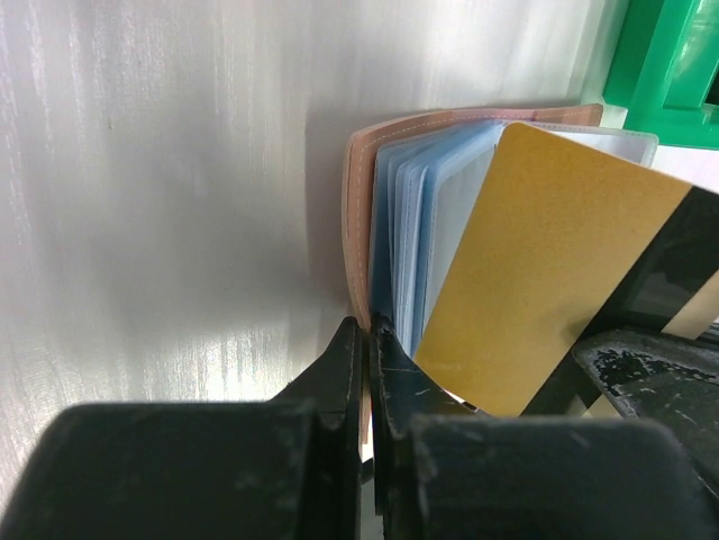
<question>camera to the spot at [683, 60] distance pls
(A) 24.6 centimetres
(B) 17.4 centimetres</question>
<answer>(B) 17.4 centimetres</answer>
<question>The tan card holder located at [357, 203] to the spot at [146, 194], how far?
(A) 5.0 centimetres
(B) 1.5 centimetres
(C) 2.7 centimetres</question>
<answer>(A) 5.0 centimetres</answer>
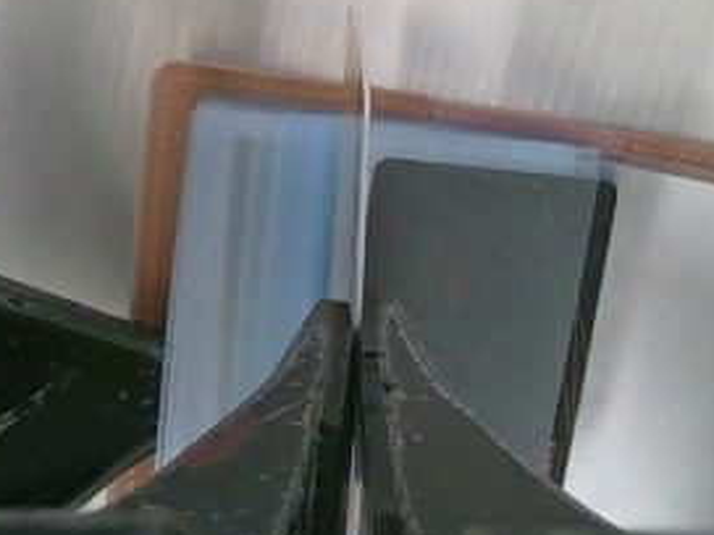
<question>camera to the black card located at [494, 295] distance pls
(A) 20.3 centimetres
(B) 30.3 centimetres
(C) 45.1 centimetres</question>
<answer>(A) 20.3 centimetres</answer>
<question>The spot at [27, 19] to the black card located at [494, 295], how far?
(A) 12.3 centimetres
(B) 6.1 centimetres
(C) 24.7 centimetres</question>
<answer>(A) 12.3 centimetres</answer>
